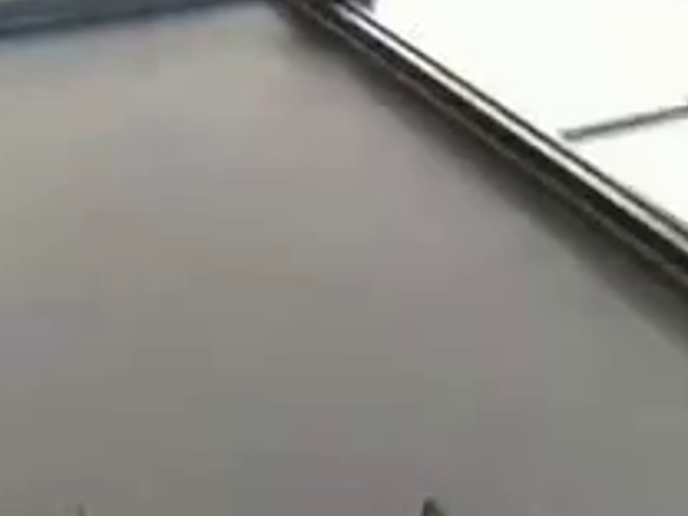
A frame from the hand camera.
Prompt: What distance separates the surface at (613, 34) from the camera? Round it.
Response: about 292 centimeters

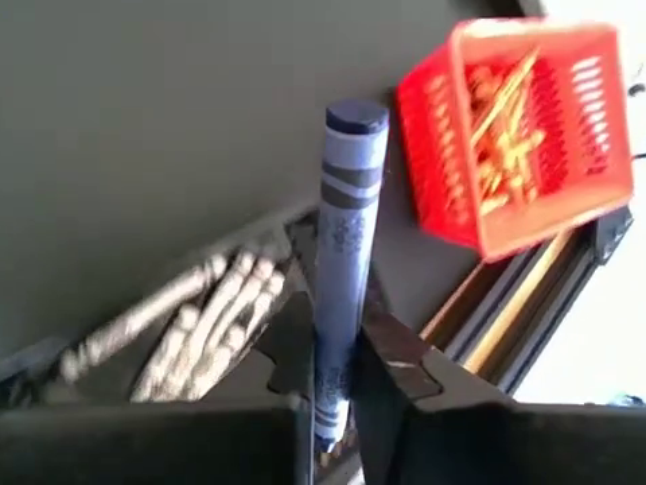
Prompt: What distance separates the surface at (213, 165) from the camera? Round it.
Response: about 21 centimeters

